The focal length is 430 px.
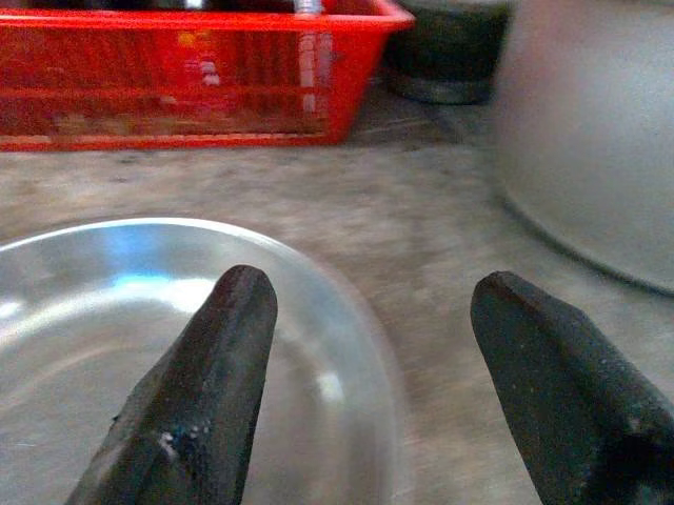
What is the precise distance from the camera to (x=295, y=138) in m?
0.30

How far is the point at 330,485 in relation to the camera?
0.421 ft

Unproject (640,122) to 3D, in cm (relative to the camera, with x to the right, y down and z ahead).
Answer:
(11.4, -4.7, 15.7)

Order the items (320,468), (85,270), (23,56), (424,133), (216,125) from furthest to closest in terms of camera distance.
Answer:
(424,133), (216,125), (23,56), (85,270), (320,468)

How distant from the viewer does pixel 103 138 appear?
0.914 feet

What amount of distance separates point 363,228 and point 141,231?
4.37 inches

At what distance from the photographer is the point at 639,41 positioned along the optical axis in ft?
0.48

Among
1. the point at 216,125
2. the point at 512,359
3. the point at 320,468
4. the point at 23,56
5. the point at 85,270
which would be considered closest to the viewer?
the point at 512,359

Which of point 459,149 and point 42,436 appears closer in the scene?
point 42,436

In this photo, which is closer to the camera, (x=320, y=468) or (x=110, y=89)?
(x=320, y=468)

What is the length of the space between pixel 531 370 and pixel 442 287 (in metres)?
0.12

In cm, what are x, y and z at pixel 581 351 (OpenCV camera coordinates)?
(3.9, 1.6, 6.7)

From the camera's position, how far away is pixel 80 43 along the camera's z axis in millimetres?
225

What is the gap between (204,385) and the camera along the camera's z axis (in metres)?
0.06

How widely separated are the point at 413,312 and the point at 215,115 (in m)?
0.18

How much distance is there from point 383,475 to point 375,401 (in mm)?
23

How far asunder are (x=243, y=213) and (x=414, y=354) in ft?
0.41

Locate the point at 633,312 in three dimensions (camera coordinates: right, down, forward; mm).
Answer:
(135, 29, 189)

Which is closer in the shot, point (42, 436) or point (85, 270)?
point (42, 436)

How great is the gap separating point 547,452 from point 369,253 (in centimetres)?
15.0

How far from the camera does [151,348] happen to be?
0.536 feet

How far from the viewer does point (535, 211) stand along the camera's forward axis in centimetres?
21.7

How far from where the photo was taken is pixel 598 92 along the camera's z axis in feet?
0.54
